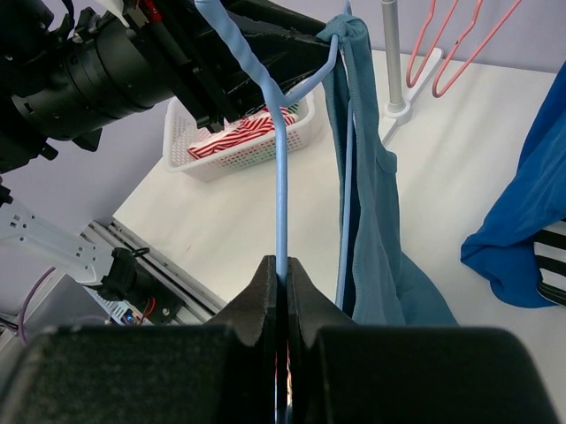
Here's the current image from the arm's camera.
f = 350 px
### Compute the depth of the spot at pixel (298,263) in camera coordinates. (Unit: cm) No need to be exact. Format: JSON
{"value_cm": 13}

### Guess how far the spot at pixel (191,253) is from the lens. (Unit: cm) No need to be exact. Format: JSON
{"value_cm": 74}

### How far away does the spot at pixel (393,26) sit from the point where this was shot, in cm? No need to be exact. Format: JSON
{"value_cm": 55}

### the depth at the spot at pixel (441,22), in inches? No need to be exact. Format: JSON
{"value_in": 28}

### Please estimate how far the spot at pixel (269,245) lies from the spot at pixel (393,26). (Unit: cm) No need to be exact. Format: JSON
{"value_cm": 44}

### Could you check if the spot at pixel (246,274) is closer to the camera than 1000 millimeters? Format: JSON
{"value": true}

